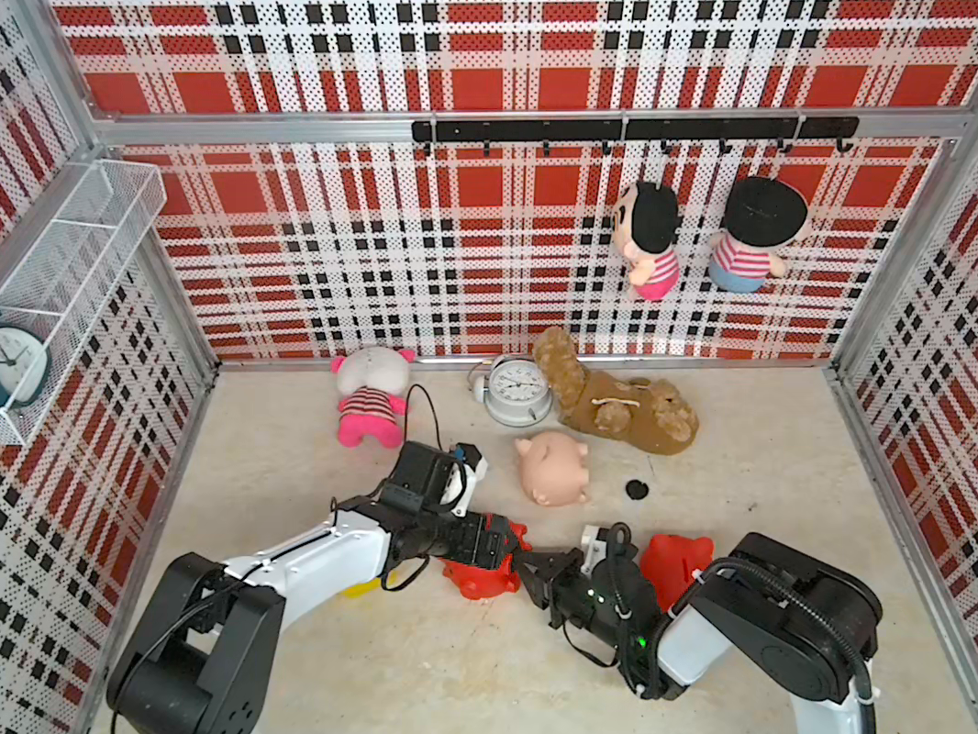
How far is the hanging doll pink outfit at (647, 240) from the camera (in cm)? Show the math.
Physical size ~ 16.5 cm
Edge pixels: (647, 182), (647, 298)
Size in the image = 298 - 182 = 116 px
Focal length ~ 670 px
Depth = focal length * physical size / size in the image = 670 * 16.5 / 116 = 95.3 cm
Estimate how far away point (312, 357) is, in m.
1.287
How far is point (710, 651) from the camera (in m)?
0.645
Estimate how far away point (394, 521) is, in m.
0.683
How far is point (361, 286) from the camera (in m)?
1.164
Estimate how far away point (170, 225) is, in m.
1.050
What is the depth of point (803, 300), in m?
1.183
